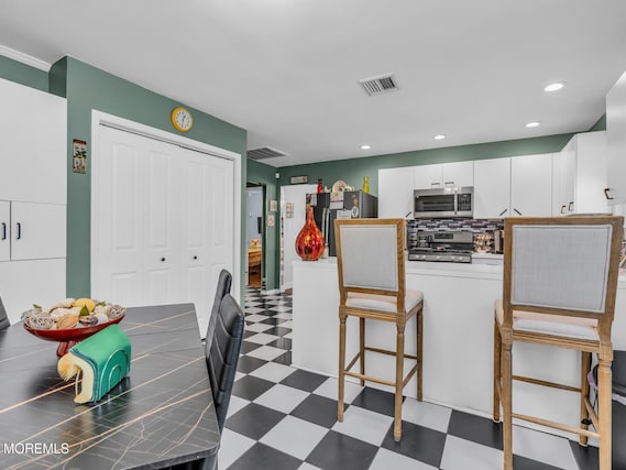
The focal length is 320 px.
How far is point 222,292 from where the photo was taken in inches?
58.2

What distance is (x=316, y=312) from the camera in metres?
2.53

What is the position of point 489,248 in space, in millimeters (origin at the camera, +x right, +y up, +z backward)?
(2507, -188, -4537)

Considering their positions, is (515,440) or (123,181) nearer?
(515,440)

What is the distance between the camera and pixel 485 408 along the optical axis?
1.97 meters

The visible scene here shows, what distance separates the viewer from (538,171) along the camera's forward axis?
3.95m

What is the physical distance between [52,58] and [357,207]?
11.5ft

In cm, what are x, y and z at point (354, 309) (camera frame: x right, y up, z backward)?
(25, -45, -192)

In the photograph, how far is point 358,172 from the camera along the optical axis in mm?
5489

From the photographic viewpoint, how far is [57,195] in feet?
7.34

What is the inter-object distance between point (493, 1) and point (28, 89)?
2924mm

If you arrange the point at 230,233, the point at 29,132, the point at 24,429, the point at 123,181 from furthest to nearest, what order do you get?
the point at 230,233, the point at 123,181, the point at 29,132, the point at 24,429

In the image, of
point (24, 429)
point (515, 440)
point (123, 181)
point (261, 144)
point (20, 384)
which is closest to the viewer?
point (24, 429)

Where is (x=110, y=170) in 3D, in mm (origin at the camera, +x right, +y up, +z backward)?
(-1692, 542, -2643)

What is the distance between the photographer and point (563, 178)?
3.68m

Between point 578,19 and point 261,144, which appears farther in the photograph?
point 261,144

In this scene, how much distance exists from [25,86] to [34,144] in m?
0.45

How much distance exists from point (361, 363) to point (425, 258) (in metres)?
0.91

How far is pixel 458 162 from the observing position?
450cm

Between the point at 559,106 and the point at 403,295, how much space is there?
2933 millimetres

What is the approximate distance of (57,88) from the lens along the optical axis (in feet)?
7.96

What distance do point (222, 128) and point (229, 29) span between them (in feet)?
5.70

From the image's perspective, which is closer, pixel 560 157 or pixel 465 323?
pixel 465 323
